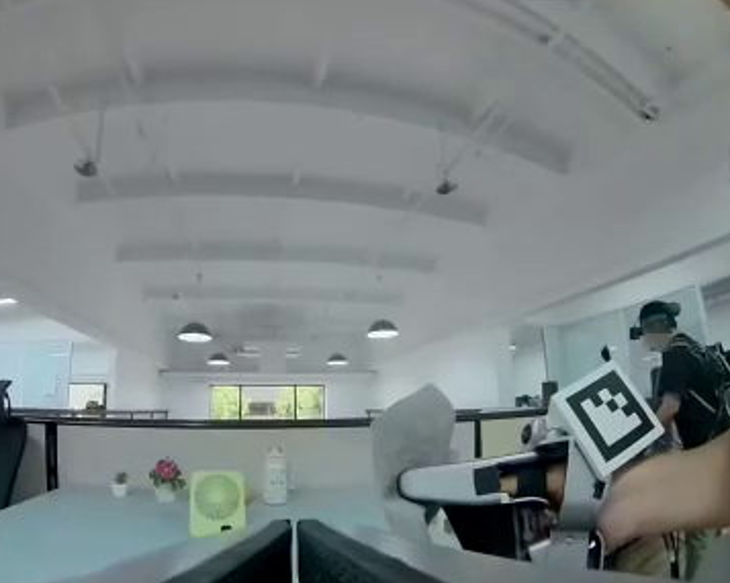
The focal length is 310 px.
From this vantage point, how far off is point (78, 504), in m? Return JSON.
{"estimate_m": 0.50}
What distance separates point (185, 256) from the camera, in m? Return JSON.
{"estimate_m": 4.34}
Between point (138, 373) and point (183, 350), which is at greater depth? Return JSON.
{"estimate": "point (183, 350)"}
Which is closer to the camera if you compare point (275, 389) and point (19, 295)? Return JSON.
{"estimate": "point (19, 295)"}
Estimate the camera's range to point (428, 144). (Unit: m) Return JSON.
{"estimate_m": 3.40}
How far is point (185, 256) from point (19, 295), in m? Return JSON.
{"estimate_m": 2.50}
